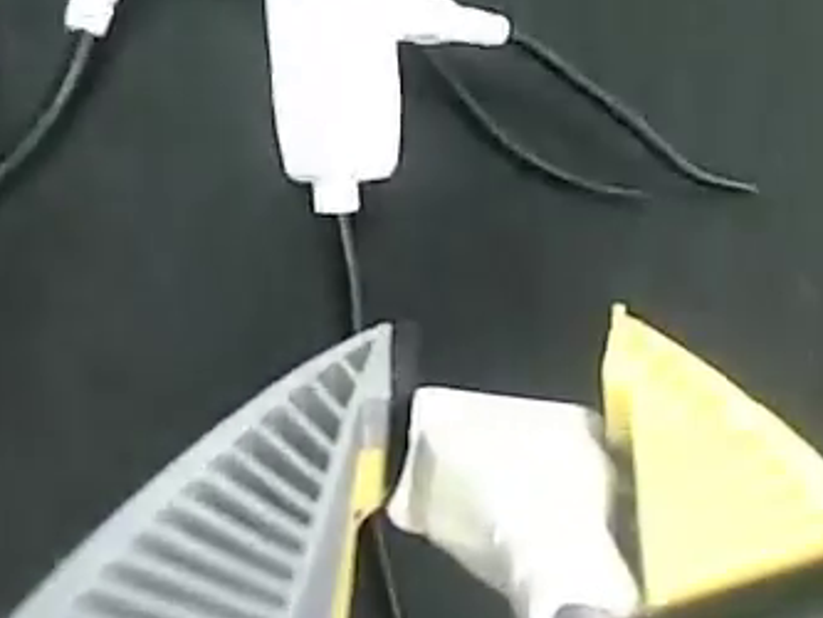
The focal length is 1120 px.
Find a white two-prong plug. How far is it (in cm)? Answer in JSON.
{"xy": [493, 503], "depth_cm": 10.6}
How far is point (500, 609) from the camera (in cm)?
29.8
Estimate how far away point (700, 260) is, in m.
0.358
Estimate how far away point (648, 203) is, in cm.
34.7
